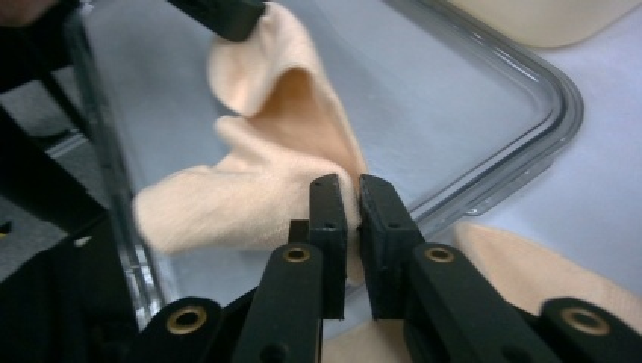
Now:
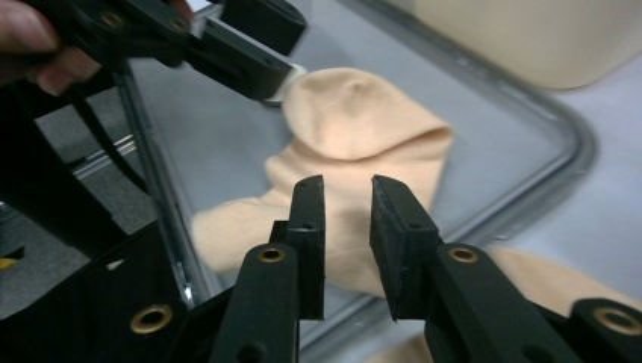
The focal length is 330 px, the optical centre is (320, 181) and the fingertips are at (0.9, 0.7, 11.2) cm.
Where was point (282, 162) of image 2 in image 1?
[235, 123]
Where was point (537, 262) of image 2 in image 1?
[507, 240]
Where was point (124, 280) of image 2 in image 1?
[92, 257]
